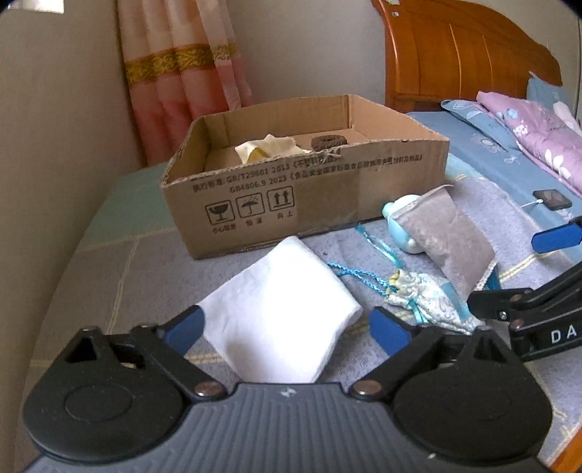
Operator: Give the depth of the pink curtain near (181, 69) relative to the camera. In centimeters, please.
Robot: 53.6 centimeters
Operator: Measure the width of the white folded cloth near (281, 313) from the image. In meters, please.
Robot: 0.090 meters
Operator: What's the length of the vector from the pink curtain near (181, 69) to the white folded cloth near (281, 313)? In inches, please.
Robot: 25.9 inches
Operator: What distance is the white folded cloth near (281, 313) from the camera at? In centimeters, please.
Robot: 16.8 centimeters
